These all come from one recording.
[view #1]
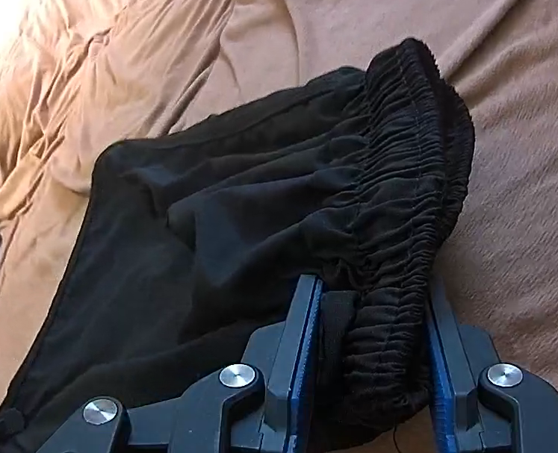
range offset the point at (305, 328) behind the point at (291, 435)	0.026 m
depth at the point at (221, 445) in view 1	0.065 m
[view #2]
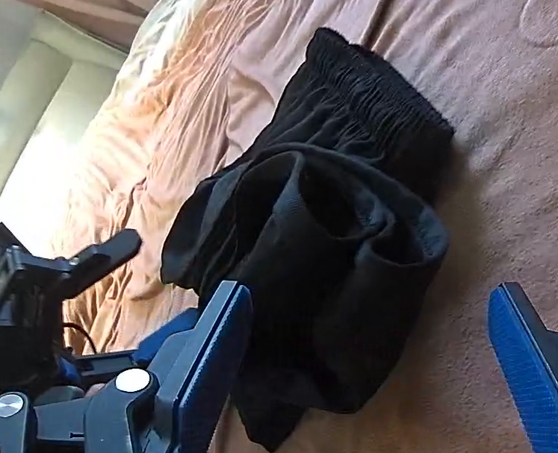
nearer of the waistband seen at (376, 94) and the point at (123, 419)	The point at (123, 419)
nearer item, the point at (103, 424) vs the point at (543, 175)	The point at (103, 424)
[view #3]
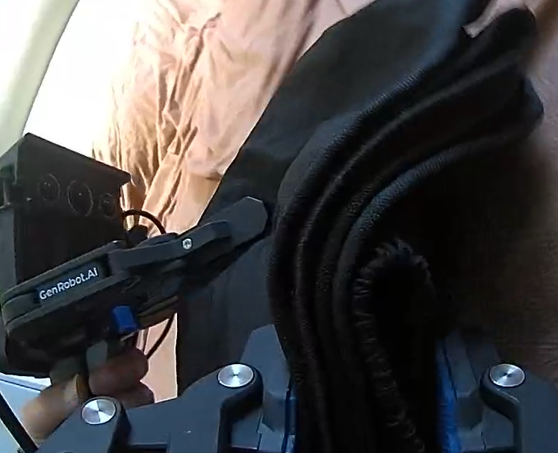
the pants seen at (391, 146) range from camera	0.085 m
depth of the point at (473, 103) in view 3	0.088 m
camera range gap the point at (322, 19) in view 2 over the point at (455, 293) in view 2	0.256 m
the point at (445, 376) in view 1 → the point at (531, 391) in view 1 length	0.016 m
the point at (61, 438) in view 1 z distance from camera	0.067 m
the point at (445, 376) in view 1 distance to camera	0.077 m
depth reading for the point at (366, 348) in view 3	0.081 m
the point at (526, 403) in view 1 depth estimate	0.064 m
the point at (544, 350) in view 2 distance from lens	0.082 m
